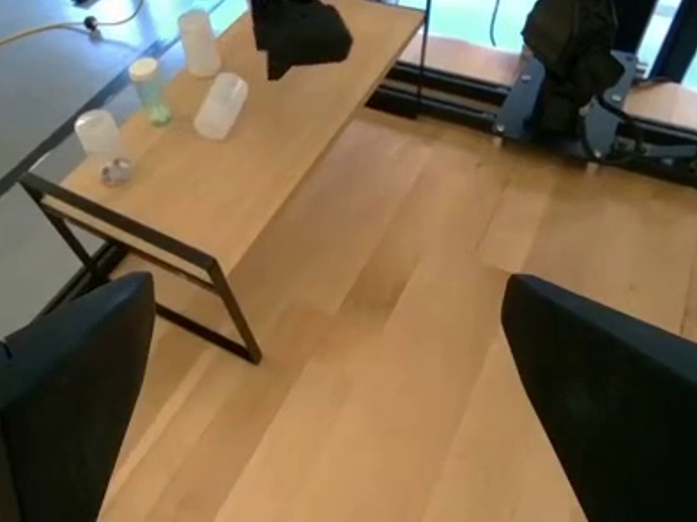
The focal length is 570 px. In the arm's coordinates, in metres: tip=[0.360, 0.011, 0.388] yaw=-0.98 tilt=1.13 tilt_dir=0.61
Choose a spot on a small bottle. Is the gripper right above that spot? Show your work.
Small bottle: at (147, 69)
Spot straight below the gripper: below the image
Offset right in the image ≈ -0.135 m
Offset up in the image ≈ 0.383 m
Image right, in the arm's axes = (cos(yaw), sin(yaw)) = (cos(-0.98), sin(-0.98)) = (0.557, -0.830)
Image up, in the arm's axes = (-sin(yaw), cos(yaw)) = (0.830, 0.557)
Move = offset right × image right + offset up × image up = -0.135 × (0.557, -0.830) + 0.383 × (0.830, 0.557) = (0.243, 0.325) m
Target = tip + move = (0.360, 0.011) + (0.243, 0.325) = (0.603, 0.336) m
Distance to move = √(0.243² + 0.325²) = 0.406 m
Lined up (within 0.02 m)? 0.406 ≥ 0.02, so no
